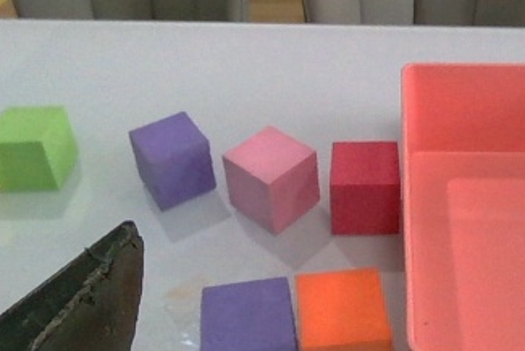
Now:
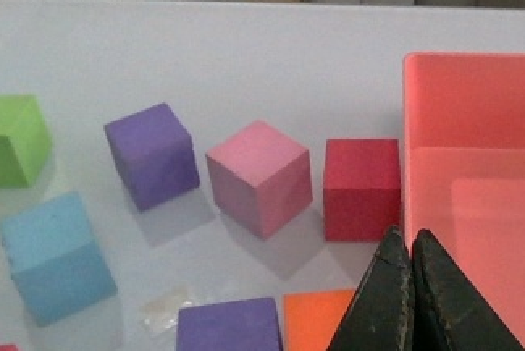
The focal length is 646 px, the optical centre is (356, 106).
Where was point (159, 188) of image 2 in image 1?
[178, 189]
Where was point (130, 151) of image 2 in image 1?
[153, 154]
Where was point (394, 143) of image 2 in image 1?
[394, 145]
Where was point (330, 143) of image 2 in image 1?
[335, 145]
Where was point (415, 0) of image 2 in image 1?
[414, 21]
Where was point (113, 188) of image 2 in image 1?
[136, 190]
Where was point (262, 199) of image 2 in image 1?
[274, 196]
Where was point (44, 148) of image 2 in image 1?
[71, 154]
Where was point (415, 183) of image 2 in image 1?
[414, 183]
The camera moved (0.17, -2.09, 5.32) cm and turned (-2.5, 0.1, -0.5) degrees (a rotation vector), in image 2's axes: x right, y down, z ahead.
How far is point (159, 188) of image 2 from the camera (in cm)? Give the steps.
Match in image 1: (178, 189)
Lens distortion: small
Without the rotation = (178, 189) rotated by (2.5, -0.1, 0.5) degrees = (177, 159)
Shift in y = 159 − 188 = -29 px
Pixels from centre = 159 − 106 = 53 px
Depth = (focal length × move down − pixels from centre × move ahead) ÷ shift = (646 × (-2.09) − 53 × 5.32) ÷ (-29) = (-1350.14 − 281.96) ÷ (-29) = -1632.1 ÷ (-29) = 56.3 cm
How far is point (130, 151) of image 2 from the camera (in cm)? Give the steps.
Match in image 1: (153, 154)
Lens distortion: small
Without the rotation = (153, 154) rotated by (2.5, -0.1, 0.5) degrees = (152, 124)
Shift in y = 124 − 151 = -27 px
Pixels from centre = 124 − 106 = 18 px
Depth = (focal length × move down − pixels from centre × move ahead) ÷ shift = (646 × (-2.09) − 18 × 5.32) ÷ (-27) = (-1350.14 − 95.76) ÷ (-27) = -1445.9 ÷ (-27) = 53.6 cm
